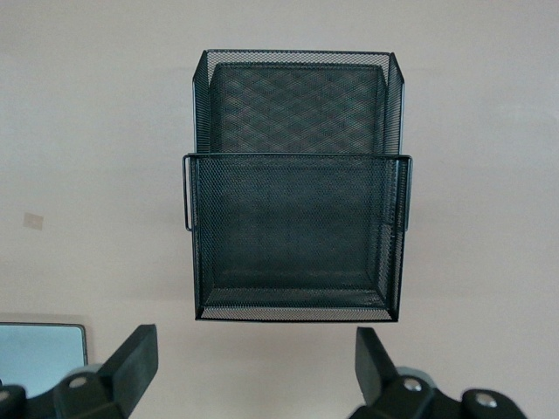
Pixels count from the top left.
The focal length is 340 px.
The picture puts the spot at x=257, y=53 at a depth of 44.0 centimeters.
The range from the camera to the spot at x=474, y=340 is 57.3 centimeters.
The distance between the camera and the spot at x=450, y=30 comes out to 49.4 centimeters.
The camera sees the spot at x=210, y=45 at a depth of 49.8 centimeters.
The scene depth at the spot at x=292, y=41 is 49.7 centimeters.
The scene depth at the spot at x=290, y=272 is 55.0 centimeters.
